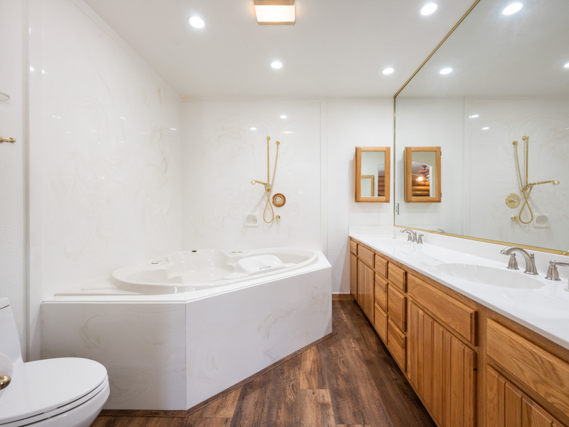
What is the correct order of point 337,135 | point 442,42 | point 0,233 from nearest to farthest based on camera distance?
point 0,233 < point 442,42 < point 337,135

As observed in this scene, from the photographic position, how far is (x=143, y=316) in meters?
1.28

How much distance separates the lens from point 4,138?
42.9 inches

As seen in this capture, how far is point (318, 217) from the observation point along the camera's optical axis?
284 cm

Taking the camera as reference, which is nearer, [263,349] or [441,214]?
[263,349]

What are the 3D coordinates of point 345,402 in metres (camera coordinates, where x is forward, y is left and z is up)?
(1.33, -0.35, -1.06)

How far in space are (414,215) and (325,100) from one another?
1.66 metres

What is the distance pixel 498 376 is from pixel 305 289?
4.02 feet

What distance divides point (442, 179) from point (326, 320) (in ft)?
5.00

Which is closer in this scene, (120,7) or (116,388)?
(116,388)

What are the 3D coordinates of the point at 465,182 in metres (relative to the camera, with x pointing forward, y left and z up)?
(1.63, -1.28, 0.22)

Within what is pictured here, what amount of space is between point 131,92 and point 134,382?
2.12 m

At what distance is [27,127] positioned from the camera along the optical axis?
124cm

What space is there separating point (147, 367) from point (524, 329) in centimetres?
161

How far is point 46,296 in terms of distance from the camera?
1.35 m

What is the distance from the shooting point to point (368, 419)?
121 centimetres

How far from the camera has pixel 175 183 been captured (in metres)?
2.77

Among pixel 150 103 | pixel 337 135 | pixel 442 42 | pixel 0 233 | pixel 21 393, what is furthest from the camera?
pixel 337 135

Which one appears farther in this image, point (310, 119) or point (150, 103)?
point (310, 119)

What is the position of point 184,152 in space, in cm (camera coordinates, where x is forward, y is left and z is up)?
(290, 120, 74)

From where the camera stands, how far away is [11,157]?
1.19 meters

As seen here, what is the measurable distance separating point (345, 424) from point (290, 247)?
5.94 ft

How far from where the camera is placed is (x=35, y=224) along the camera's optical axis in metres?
1.28
